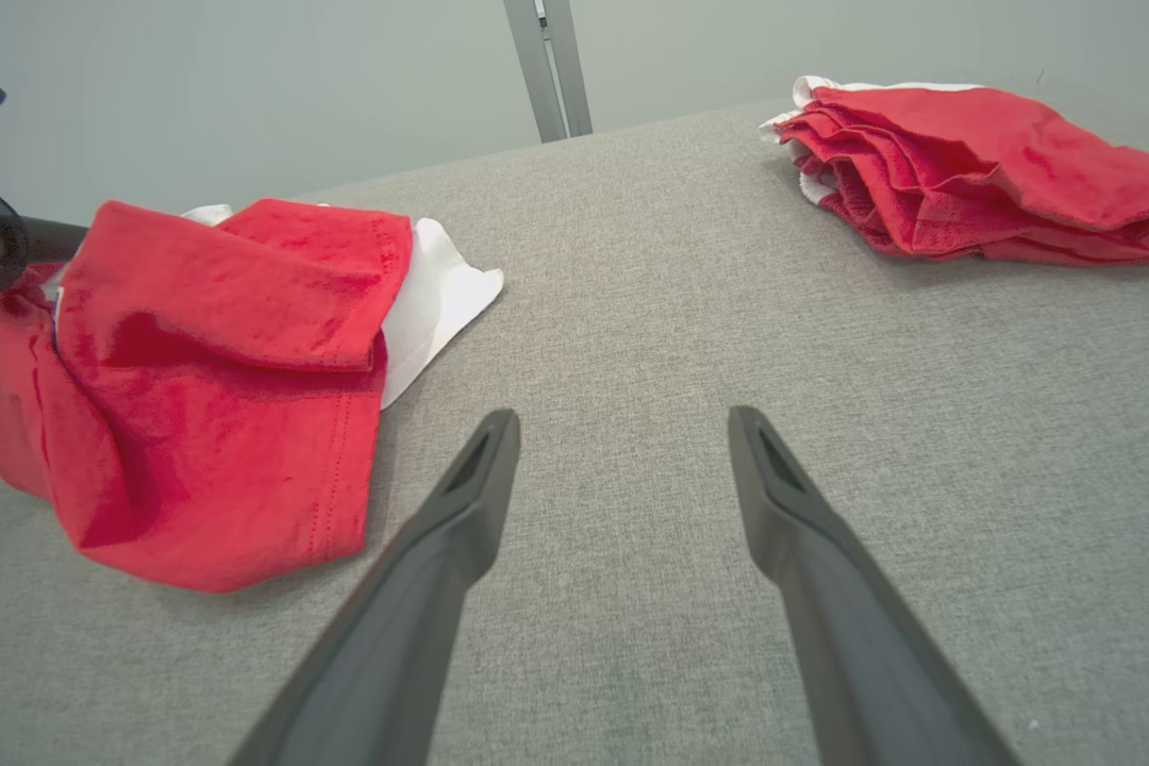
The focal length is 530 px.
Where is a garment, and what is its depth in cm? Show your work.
Pixel: (211, 372)
Edges: (135, 574), (192, 222)
Size in pixels = sqrt((192 - 135)^2 + (574 - 222)^2) = 357 px
Real size ≈ 13.9 cm
Depth = focal length * real size / size in pixels = 530 * 13.9 / 357 = 20.6 cm
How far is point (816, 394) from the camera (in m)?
0.209
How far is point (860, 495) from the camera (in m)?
0.183
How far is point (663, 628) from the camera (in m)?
0.168
